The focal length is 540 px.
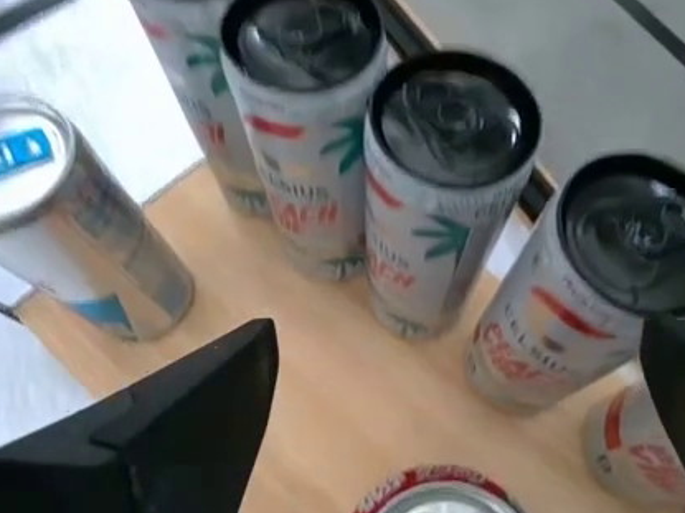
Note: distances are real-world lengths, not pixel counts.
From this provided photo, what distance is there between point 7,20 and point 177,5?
0.367m

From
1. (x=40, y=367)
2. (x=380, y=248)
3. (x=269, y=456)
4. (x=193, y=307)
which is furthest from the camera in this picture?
(x=40, y=367)

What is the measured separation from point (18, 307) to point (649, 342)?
31.9cm

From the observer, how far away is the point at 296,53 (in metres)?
0.177

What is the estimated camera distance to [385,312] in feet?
0.902

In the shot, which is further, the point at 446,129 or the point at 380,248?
the point at 380,248

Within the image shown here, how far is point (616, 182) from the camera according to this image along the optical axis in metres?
0.150

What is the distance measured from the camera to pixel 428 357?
0.942 ft

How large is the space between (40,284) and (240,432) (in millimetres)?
172

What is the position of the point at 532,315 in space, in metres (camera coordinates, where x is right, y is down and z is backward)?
(0.064, 0.020, -0.174)

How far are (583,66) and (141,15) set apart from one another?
1544mm

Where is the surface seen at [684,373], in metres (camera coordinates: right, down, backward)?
(0.059, 0.020, -0.085)

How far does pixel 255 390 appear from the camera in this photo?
94 millimetres

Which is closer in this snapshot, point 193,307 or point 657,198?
point 657,198

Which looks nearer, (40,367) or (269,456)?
(269,456)

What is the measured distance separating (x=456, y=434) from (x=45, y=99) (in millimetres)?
388

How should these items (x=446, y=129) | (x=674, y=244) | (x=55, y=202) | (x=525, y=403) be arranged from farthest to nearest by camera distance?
(x=525, y=403) → (x=55, y=202) → (x=446, y=129) → (x=674, y=244)

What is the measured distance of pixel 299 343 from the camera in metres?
0.294

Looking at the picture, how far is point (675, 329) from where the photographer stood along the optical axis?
8.9 cm

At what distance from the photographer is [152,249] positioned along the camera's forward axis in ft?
0.838

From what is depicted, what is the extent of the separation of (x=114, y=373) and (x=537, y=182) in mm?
290

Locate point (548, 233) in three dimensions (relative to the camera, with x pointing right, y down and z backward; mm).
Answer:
(59, -7, -147)

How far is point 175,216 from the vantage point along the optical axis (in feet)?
1.087
